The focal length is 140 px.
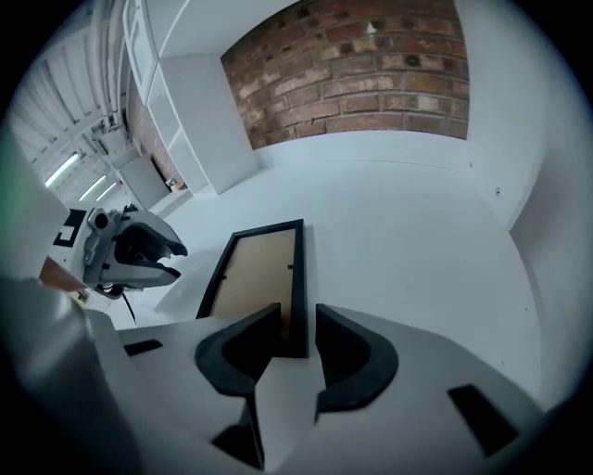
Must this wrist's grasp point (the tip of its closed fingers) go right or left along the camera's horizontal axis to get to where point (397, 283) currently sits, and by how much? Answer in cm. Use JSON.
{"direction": "right", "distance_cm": 10.2}

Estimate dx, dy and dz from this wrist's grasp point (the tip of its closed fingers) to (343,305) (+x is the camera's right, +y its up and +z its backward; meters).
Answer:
(0.048, -0.009, -0.007)

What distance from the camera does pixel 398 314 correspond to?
0.093m

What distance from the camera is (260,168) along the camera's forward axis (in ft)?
1.830

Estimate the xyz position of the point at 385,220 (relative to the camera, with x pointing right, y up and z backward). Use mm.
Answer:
(122, 22, -173)

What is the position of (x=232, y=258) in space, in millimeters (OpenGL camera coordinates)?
(-96, -32, -192)

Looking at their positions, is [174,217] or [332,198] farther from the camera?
[174,217]

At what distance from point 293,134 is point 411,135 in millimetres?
419

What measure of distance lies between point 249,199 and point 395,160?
402 millimetres

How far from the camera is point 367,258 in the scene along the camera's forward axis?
0.464ft

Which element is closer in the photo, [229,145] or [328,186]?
[328,186]

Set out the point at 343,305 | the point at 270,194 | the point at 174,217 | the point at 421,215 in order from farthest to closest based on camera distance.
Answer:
the point at 174,217 → the point at 270,194 → the point at 421,215 → the point at 343,305

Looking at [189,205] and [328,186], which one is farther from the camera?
[189,205]

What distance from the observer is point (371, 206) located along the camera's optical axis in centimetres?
20.2

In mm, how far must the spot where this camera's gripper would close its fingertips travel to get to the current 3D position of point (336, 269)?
63

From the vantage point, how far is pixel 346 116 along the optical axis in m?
0.353

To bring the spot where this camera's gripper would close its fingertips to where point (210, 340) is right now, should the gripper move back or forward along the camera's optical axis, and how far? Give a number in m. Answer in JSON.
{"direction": "back", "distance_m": 0.056}

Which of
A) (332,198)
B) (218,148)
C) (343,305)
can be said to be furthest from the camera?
(218,148)

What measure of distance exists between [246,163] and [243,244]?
1.458 ft

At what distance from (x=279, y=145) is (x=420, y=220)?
0.498 metres

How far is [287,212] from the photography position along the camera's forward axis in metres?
0.247

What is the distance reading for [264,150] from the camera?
50.5cm

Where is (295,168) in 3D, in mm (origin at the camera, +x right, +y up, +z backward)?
(-8, 224, -431)

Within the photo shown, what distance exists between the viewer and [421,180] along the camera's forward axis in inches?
8.66

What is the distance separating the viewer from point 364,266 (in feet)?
0.444

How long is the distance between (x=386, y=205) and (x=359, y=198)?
0.048m

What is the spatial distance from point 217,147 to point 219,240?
1.235 feet
